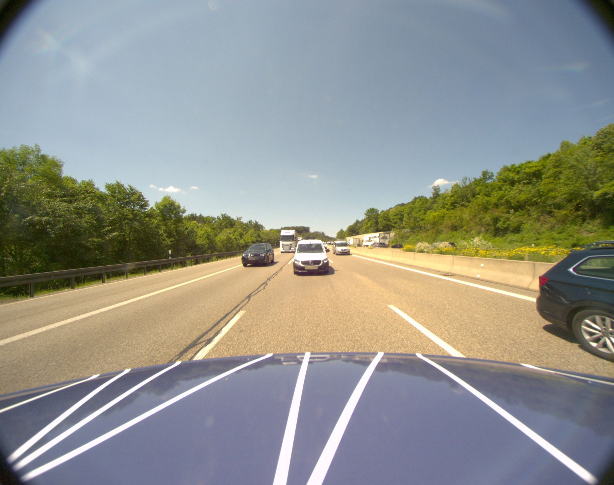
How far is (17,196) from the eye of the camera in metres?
11.4

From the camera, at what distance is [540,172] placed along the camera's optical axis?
42.4m

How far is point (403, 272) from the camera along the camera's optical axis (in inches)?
450

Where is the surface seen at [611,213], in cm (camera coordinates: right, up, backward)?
(3527, 365, -2504)

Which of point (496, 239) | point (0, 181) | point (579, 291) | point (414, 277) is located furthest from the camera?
point (496, 239)

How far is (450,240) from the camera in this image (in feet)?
162

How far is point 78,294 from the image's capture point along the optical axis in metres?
8.23

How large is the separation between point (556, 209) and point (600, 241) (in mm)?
9059

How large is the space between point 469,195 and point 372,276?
63.7m

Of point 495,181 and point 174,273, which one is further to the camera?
point 495,181

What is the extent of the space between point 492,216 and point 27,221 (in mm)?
54030

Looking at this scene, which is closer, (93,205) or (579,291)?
(579,291)

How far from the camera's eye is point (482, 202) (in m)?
44.5

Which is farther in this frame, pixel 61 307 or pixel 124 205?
pixel 124 205

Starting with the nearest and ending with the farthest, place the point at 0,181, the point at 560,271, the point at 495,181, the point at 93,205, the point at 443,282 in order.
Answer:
the point at 560,271 < the point at 443,282 < the point at 0,181 < the point at 93,205 < the point at 495,181

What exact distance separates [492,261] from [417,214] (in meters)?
68.9

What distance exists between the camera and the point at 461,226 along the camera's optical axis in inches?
2001

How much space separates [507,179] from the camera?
146 ft

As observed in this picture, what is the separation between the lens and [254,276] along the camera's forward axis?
1163cm

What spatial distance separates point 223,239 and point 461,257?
34.7 metres

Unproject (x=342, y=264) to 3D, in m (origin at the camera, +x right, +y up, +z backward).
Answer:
(2.59, -1.48, -16.11)

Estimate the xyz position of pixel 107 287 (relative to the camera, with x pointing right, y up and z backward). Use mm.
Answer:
(-8933, -1881, -9612)

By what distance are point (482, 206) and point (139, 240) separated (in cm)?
5755
